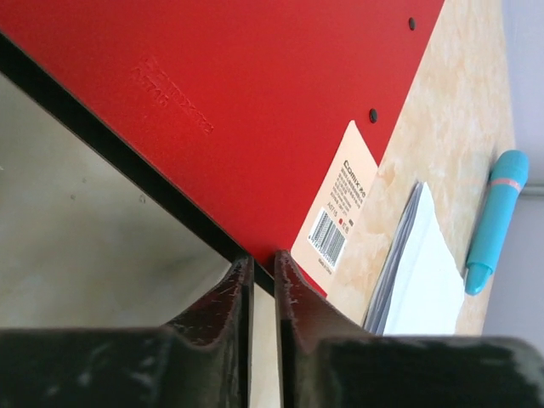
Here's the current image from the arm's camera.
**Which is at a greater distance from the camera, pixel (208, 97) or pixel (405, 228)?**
pixel (405, 228)

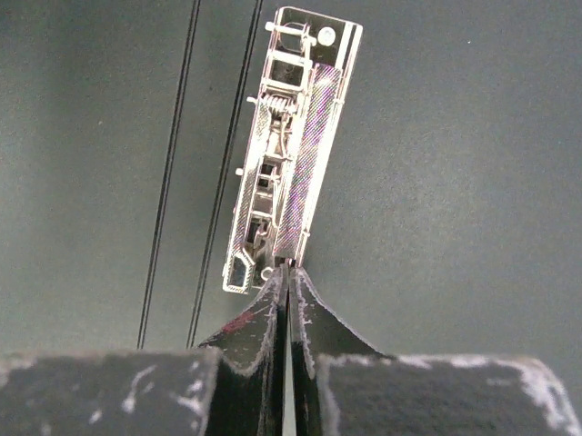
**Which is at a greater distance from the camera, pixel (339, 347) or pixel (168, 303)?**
pixel (168, 303)

